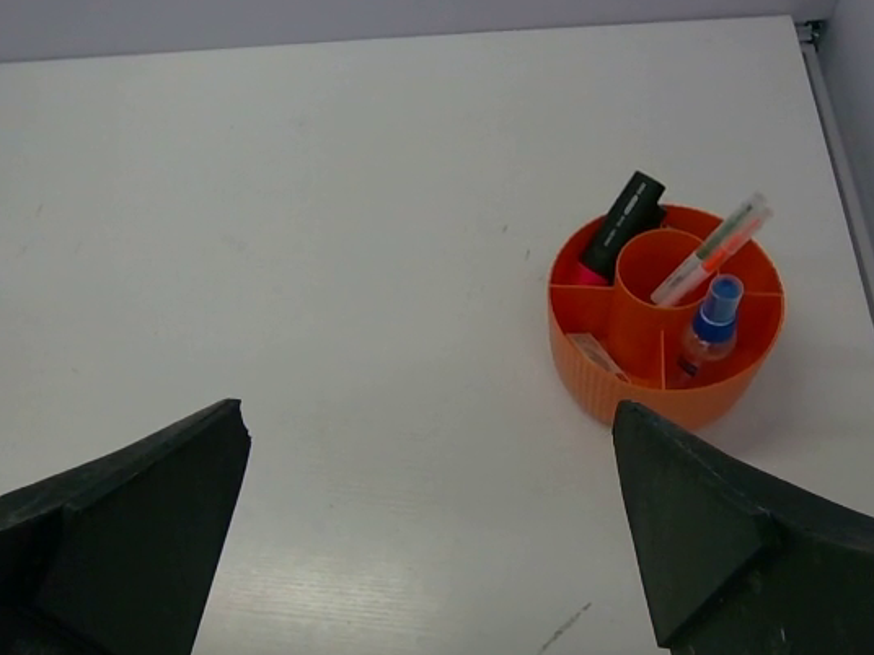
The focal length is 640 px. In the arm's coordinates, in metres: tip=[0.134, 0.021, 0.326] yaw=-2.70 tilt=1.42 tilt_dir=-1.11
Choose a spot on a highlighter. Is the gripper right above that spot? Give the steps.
Highlighter: pixel (636, 211)
Spot straight below the gripper: (522, 614)
Offset right in the image ≈ 0.096 m
Offset up in the image ≈ 0.232 m
Image right, in the arm's axes = (cos(yaw), sin(yaw)) = (cos(-2.70), sin(-2.70)) = (-0.904, -0.427)
Image up, in the arm's axes = (-sin(yaw), cos(yaw)) = (0.427, -0.904)
Move = offset right × image right + offset up × image up = 0.096 × (-0.904, -0.427) + 0.232 × (0.427, -0.904) = (0.012, -0.251) m
Target = tip + move = (0.134, 0.021) + (0.012, -0.251) = (0.146, -0.230) m
Distance to move = √(0.012² + (-0.251)²) = 0.251 m
Lined up (within 0.02 m)? 0.251 ≥ 0.02, so no
